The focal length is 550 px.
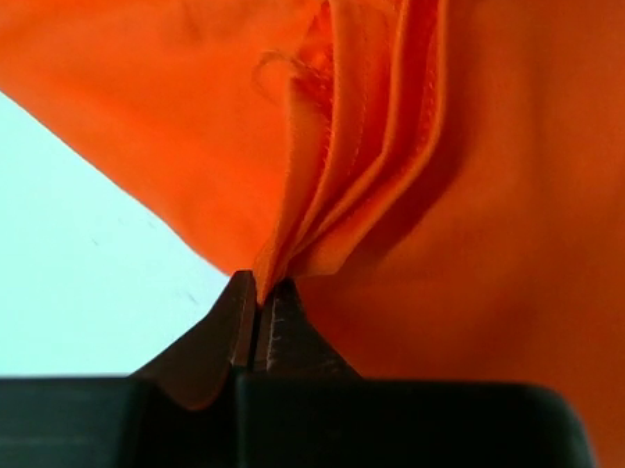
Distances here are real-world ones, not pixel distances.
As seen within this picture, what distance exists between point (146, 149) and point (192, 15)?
5.2cm

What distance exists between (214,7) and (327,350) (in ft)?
0.483

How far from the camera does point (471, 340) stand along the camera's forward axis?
17.6 centimetres

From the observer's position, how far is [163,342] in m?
0.255

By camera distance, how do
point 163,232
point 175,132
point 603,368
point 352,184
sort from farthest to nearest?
point 163,232 → point 175,132 → point 603,368 → point 352,184

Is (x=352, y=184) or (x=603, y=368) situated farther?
(x=603, y=368)

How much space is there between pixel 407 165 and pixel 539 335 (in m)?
0.069

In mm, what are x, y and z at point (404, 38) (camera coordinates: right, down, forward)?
(26, -56, 156)

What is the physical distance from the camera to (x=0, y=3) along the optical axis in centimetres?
22.1

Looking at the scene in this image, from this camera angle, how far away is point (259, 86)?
0.189m

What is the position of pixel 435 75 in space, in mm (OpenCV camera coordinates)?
(35, -45, 157)

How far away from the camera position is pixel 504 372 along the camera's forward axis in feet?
0.582

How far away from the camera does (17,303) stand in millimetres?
282

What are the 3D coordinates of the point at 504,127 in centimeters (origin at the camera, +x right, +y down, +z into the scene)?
(5.6, -3.1, 16.1)

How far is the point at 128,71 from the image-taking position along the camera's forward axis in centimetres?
20.3

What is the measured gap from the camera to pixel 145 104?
204mm

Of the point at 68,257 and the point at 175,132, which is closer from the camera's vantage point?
the point at 175,132

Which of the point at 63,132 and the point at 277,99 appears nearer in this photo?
the point at 277,99

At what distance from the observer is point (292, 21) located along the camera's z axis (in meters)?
0.187

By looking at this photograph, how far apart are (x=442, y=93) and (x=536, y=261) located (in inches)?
2.30

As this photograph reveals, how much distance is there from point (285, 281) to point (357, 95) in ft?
0.190

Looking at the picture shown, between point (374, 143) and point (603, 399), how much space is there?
10.8 cm

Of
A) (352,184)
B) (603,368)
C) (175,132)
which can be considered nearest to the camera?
(352,184)
